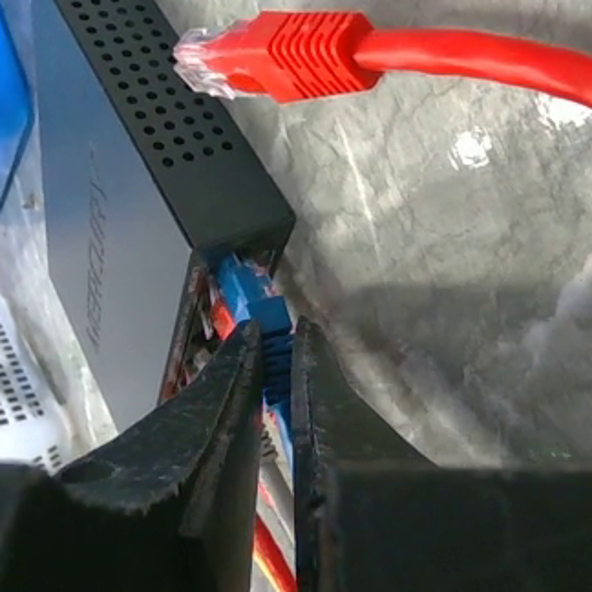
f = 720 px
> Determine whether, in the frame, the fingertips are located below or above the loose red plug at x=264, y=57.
Below.
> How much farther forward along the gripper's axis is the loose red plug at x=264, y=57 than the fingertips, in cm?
2 cm.
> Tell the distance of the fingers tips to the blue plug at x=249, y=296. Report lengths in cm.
1 cm.
